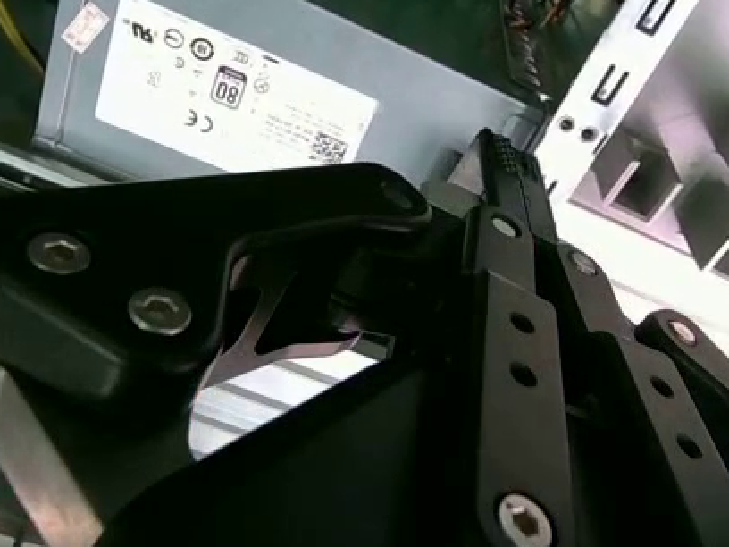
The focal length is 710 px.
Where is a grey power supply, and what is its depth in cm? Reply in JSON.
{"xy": [249, 27], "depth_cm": 20.0}
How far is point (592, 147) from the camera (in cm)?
20.0
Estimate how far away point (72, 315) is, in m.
0.069
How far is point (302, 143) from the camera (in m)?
0.218
